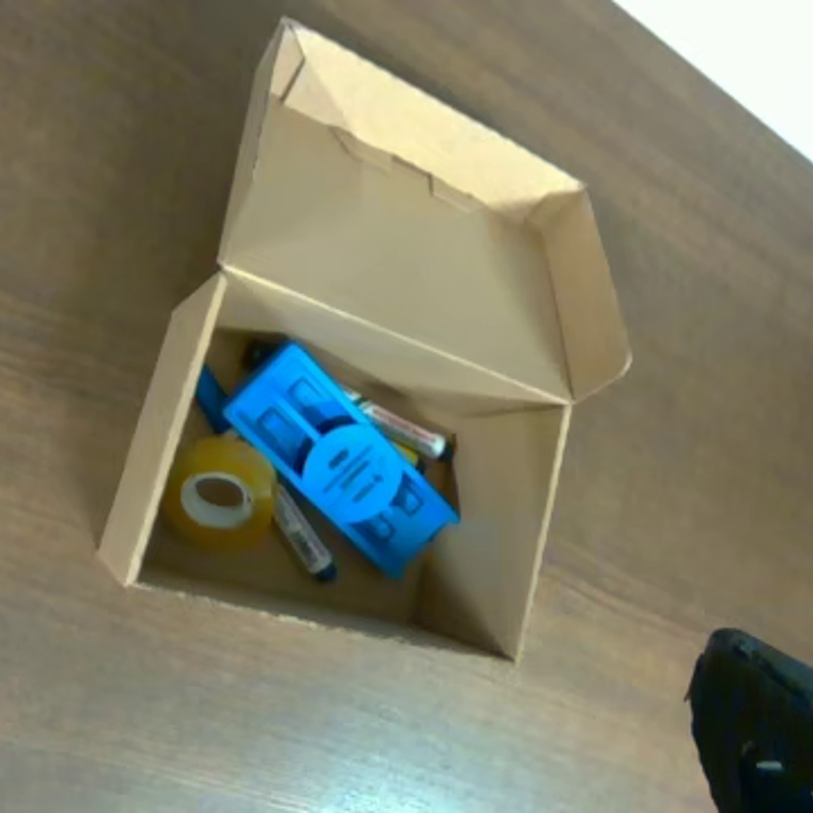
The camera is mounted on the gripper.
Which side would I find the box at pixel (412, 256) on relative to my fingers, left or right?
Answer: right
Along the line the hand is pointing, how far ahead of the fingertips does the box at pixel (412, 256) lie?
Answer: about 29.7 centimeters
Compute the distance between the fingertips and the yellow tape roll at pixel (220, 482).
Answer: about 29.0 centimeters
